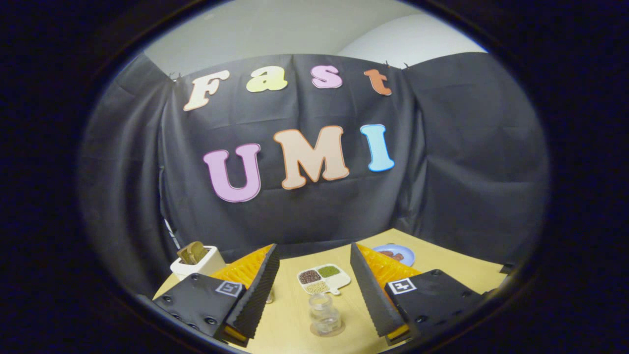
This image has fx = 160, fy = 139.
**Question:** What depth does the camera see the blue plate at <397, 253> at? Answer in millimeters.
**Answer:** That's 522 mm.

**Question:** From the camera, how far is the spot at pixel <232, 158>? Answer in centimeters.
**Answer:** It's roughly 65.9 cm from the lens.

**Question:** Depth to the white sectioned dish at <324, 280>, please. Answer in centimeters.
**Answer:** The white sectioned dish at <324, 280> sits about 42.0 cm away.

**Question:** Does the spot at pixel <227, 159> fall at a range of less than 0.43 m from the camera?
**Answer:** No.

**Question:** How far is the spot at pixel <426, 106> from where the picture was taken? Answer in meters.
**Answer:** Depth: 0.967 m.

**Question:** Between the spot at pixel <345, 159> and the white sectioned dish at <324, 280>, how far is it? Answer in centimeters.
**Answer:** ~63.3 cm

